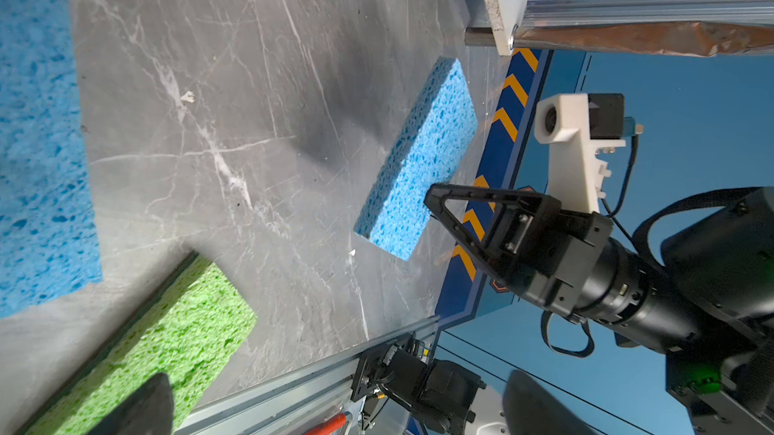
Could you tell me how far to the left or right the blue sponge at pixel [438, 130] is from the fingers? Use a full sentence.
Laterally, the blue sponge at pixel [438, 130] lies away from the gripper tips by 69 mm right.
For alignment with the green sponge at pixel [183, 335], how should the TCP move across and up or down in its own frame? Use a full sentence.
To center the green sponge at pixel [183, 335] on the tool axis, the gripper moves 92 mm left and 71 mm down.
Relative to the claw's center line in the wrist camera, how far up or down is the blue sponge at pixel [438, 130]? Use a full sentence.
On the wrist cam picture, the blue sponge at pixel [438, 130] is away from where the fingers aim, vertically, by 27 mm up.
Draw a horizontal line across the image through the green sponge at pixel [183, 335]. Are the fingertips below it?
Yes.
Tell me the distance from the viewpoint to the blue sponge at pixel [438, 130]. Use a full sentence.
By my estimate, the blue sponge at pixel [438, 130] is 222 mm from the camera.
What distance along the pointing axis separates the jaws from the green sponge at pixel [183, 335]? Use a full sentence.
The axial distance from the jaws to the green sponge at pixel [183, 335] is 86 mm.
